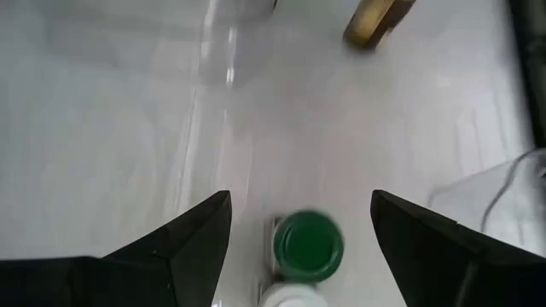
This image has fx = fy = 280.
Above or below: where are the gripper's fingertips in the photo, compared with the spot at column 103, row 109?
Below
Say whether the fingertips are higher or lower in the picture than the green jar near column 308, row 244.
Higher
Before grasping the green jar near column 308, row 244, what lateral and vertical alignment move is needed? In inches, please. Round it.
Right by 0 in; down by 2 in
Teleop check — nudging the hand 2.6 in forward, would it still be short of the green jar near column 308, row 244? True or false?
False
